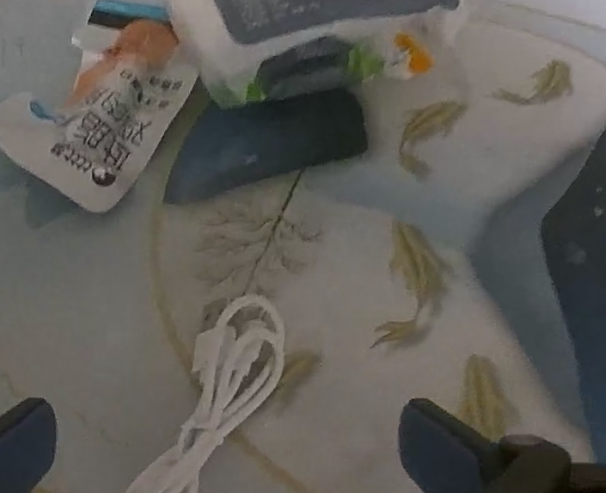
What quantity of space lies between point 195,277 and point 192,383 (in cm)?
4.0

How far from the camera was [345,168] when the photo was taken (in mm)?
248

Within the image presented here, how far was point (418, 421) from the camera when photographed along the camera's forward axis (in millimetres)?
123

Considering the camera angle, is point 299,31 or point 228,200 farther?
point 228,200

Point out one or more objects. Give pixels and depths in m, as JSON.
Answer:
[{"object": "white sachet", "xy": [81, 144], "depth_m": 0.236}]

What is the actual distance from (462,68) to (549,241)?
9.9 centimetres

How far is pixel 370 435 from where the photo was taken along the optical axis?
18.6 cm

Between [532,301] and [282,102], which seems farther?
[282,102]

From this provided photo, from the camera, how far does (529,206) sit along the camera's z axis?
0.779 ft

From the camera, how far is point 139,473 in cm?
17.8

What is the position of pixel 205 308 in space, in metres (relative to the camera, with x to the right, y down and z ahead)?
(-0.032, 0.021, 0.211)

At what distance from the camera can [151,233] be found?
0.23 m

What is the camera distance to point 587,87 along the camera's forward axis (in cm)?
27.9

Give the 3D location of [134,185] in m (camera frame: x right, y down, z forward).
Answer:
(-0.065, -0.024, 0.243)

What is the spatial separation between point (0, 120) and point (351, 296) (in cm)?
15.7

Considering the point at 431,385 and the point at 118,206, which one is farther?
the point at 118,206

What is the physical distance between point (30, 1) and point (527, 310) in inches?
12.03

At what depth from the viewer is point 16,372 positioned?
19.6 centimetres
